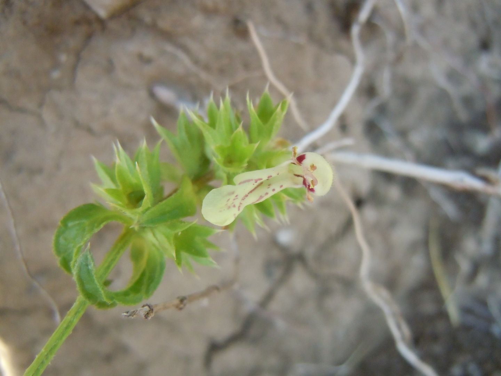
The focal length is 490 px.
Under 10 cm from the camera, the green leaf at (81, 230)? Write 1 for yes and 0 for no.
1
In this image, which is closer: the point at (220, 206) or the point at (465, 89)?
point at (220, 206)
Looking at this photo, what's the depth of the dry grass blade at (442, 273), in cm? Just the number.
9
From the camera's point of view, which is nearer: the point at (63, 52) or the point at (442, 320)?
point at (63, 52)
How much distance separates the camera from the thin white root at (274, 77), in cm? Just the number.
7
